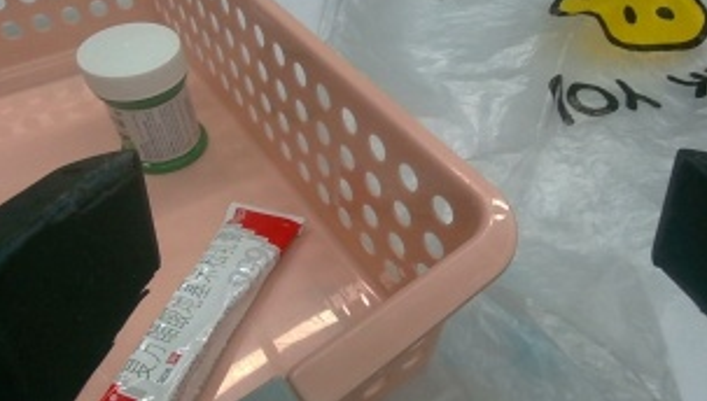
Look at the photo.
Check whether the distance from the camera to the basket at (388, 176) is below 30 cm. yes
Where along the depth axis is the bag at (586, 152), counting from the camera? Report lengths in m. 0.250 m
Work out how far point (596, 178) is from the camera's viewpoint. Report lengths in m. 0.239 m
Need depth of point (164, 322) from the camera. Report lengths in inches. 6.9 in
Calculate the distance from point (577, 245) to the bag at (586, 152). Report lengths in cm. 6.1 cm
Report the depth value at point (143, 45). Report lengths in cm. 21.2 cm
